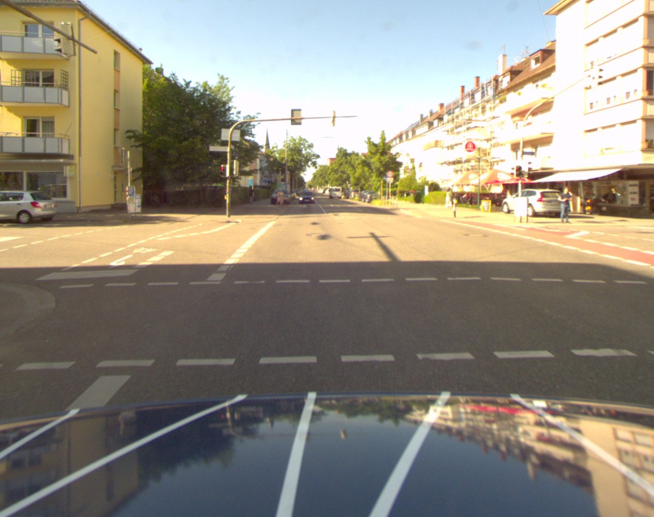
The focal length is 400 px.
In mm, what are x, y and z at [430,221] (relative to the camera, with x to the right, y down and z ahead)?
(5444, -2033, 21154)

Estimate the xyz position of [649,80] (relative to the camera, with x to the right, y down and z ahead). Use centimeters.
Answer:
(1720, -953, 2049)

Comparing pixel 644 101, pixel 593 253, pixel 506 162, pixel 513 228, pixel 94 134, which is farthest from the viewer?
pixel 506 162

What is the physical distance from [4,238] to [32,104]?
41.4ft

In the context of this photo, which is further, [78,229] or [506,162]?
[506,162]

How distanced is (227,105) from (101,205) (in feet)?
36.2

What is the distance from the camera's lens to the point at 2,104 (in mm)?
20520

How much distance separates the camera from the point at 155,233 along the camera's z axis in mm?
14359

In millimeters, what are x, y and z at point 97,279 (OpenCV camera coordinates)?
(-4335, 371, 7433)

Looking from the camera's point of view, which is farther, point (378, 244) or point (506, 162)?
point (506, 162)

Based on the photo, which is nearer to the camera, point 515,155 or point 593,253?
point 593,253

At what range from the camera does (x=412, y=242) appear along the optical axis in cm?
1224

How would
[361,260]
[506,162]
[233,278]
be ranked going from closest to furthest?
1. [233,278]
2. [361,260]
3. [506,162]

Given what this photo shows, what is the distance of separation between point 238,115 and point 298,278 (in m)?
24.5

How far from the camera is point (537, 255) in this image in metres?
10.4

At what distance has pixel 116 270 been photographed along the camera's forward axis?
26.8 feet

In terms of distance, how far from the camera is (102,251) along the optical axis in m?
10.4

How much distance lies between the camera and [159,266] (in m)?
8.47

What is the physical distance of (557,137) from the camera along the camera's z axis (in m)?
30.5

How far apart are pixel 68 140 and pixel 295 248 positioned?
62.1 feet

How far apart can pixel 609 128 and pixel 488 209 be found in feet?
27.8

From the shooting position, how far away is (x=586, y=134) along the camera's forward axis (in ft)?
82.6

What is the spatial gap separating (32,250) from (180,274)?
578 cm
